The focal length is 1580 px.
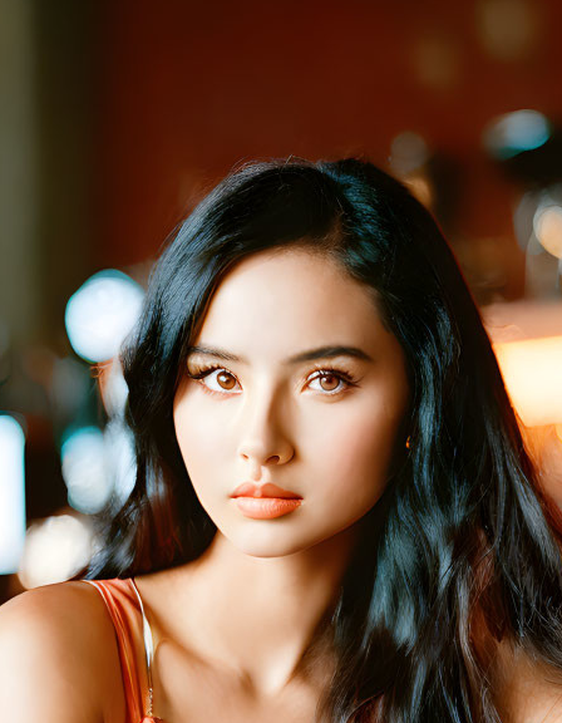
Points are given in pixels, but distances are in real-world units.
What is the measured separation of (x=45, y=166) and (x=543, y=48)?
59.7 inches

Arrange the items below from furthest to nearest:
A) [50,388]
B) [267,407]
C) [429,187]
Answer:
[50,388] → [429,187] → [267,407]

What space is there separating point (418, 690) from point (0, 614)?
34cm

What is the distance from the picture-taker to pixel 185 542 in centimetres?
133

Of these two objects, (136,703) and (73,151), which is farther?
(73,151)

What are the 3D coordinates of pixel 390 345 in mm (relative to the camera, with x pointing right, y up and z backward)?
(85, 12, -1220)

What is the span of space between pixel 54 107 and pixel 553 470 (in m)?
1.86

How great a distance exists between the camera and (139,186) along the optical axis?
3.83 metres

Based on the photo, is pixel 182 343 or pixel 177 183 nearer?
pixel 182 343

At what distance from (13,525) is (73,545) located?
6.0 inches

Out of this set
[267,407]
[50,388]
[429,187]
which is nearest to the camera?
[267,407]

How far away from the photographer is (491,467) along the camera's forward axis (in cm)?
131

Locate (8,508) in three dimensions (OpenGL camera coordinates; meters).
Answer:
(-0.57, -0.31, -3.35)

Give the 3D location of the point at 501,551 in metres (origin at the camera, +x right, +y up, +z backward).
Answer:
(0.19, -0.16, -1.32)

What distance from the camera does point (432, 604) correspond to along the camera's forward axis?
1.31 m

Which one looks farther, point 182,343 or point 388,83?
point 388,83

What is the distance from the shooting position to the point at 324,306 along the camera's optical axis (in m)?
1.18

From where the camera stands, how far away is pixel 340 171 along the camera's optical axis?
128 cm

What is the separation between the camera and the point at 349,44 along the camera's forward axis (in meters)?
3.39

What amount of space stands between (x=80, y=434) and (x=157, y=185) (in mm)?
687

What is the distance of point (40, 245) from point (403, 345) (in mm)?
2948

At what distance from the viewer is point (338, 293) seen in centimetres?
119

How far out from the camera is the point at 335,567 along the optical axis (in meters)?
1.31
